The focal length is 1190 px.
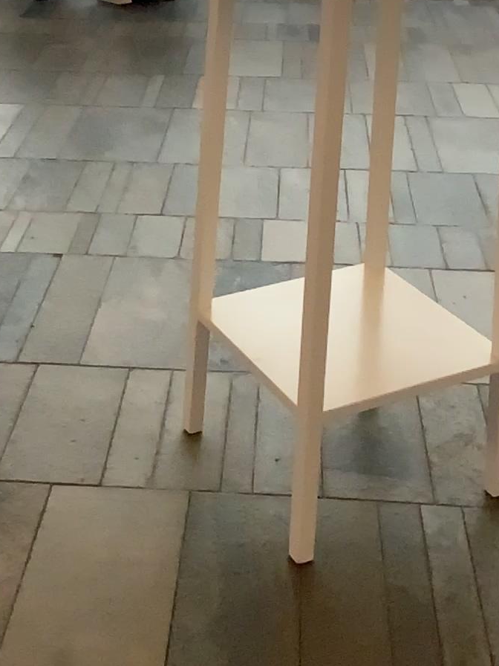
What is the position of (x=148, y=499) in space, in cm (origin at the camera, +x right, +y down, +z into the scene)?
(-20, 33, 244)

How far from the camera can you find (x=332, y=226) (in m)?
2.16

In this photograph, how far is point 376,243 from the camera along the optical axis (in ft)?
8.06

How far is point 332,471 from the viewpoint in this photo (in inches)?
99.4

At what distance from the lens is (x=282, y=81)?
4697mm

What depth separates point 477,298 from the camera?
11.0 feet

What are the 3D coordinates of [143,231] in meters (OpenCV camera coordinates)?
(-0.32, -0.30, 3.54)

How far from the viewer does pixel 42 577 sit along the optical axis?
222 centimetres

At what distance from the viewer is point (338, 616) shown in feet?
7.08

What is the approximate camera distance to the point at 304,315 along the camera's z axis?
2.06 meters

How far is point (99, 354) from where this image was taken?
290 centimetres

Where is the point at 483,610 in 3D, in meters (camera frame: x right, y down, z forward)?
(0.41, 0.48, 2.18)
